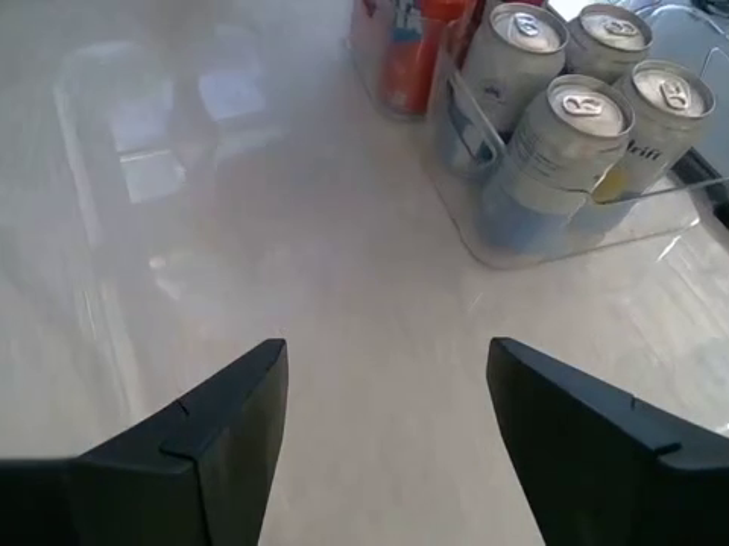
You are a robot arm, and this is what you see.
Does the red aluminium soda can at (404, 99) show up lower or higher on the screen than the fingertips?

higher

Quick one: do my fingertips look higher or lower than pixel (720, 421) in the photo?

higher

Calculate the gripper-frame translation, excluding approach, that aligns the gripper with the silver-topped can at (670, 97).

0.199 m to the right; 0.051 m up

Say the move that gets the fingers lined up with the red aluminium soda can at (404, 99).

0.040 m to the right; 0.047 m up

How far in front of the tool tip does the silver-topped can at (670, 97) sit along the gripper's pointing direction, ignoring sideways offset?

~0.242 m

